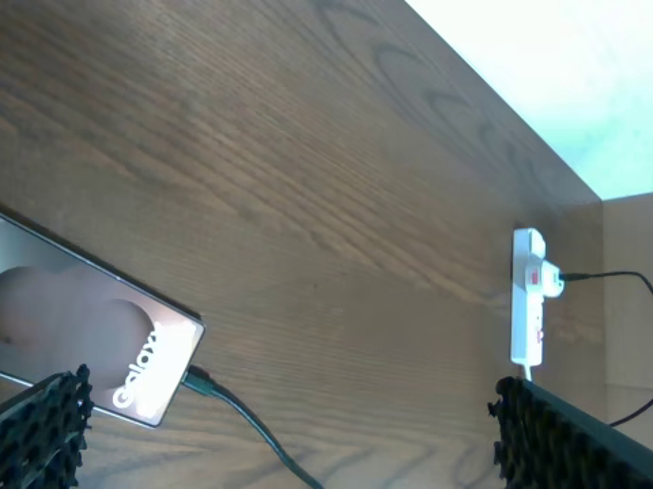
How far off are the gripper fingertips from the phone in m? Roughly is fine. Just the number.
0.23

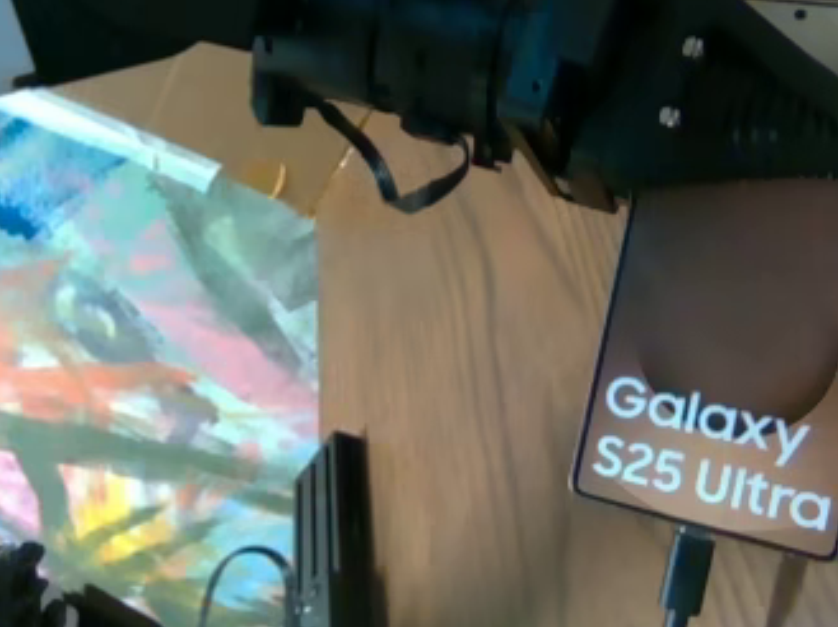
How far off are the gripper fingertips from the phone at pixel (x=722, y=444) in m? Roughly is fine. Just the number.
0.17

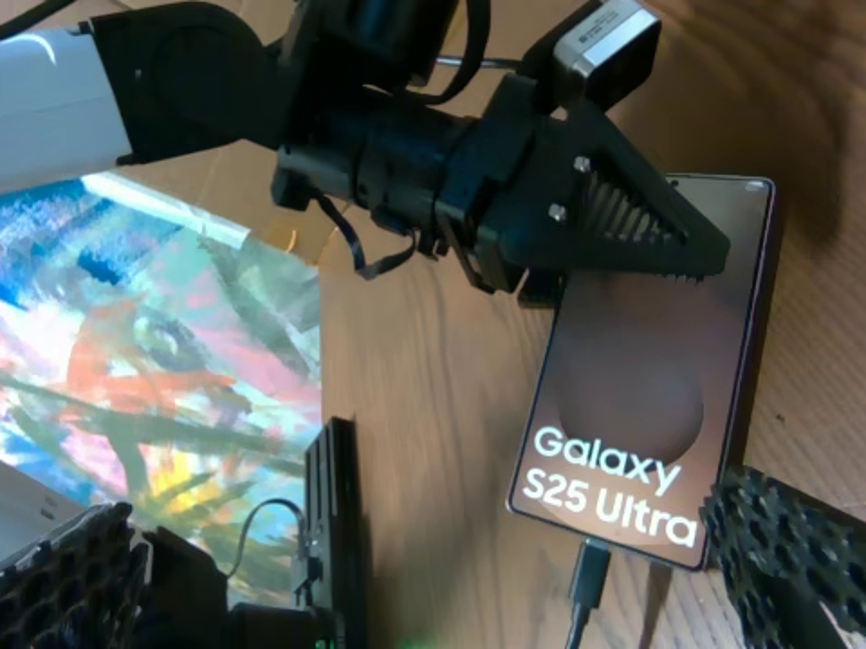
How far off are the gripper fingertips from the phone in m? Roughly is fine. Just the number.
0.17

